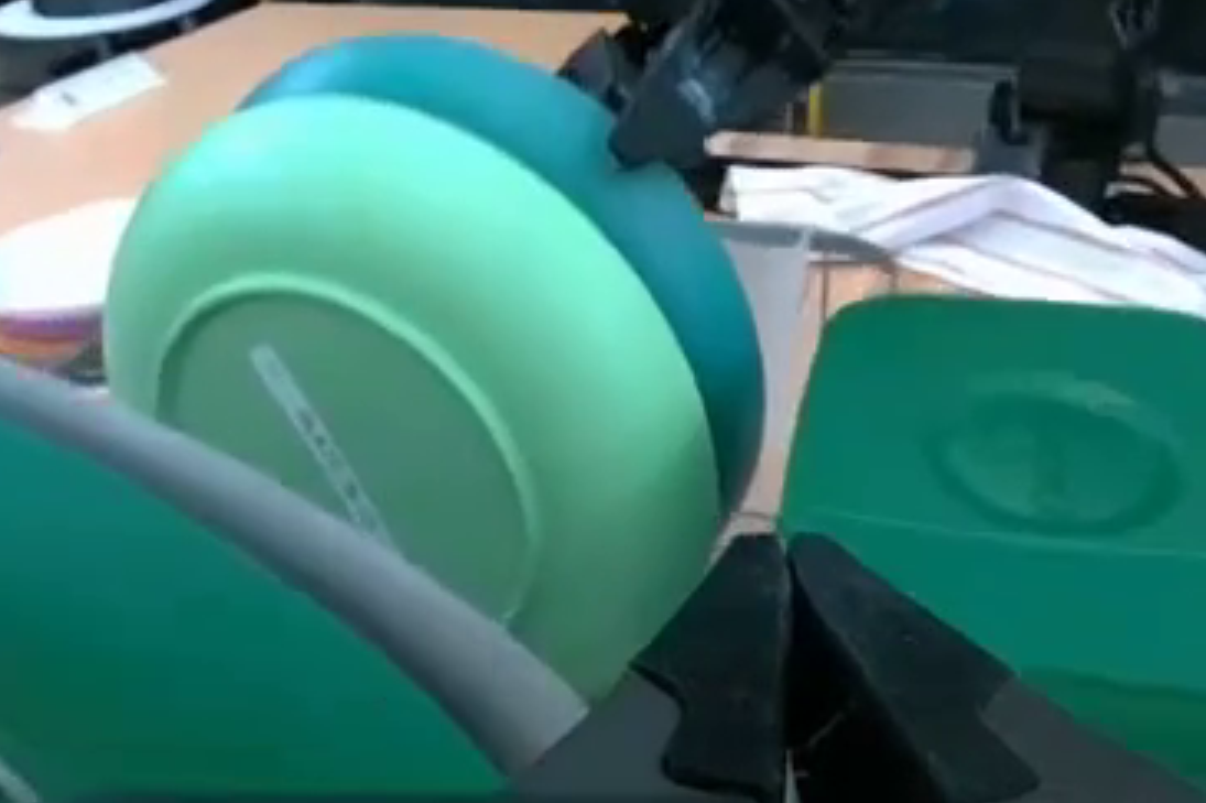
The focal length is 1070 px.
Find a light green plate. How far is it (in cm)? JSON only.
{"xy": [391, 325], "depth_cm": 31.4}
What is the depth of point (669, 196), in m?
0.360
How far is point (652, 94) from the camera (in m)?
0.342
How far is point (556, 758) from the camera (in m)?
0.063
